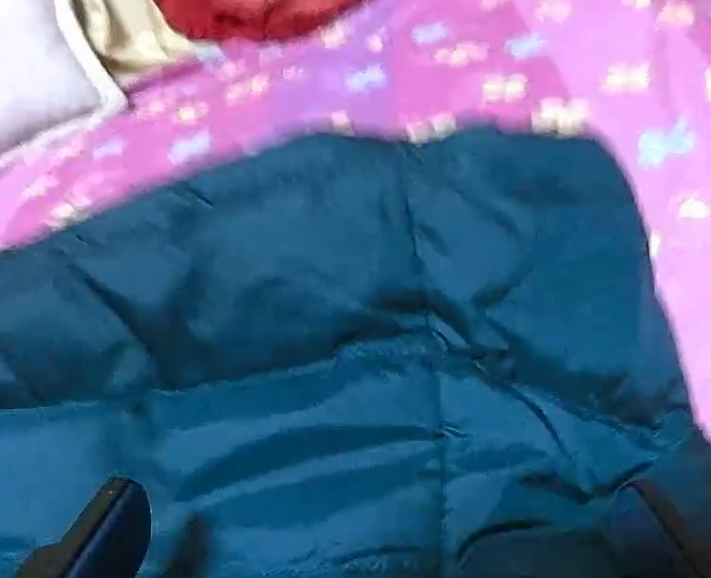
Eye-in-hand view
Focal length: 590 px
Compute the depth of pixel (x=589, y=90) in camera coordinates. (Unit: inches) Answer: 14.4 in
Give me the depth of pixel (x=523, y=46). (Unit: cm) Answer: 45.0 cm
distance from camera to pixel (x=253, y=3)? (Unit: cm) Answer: 77.0 cm
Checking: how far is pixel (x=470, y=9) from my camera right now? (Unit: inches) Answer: 22.0 in
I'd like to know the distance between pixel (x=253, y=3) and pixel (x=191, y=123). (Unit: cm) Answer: 36.2 cm
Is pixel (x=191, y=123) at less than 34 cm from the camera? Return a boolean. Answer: False
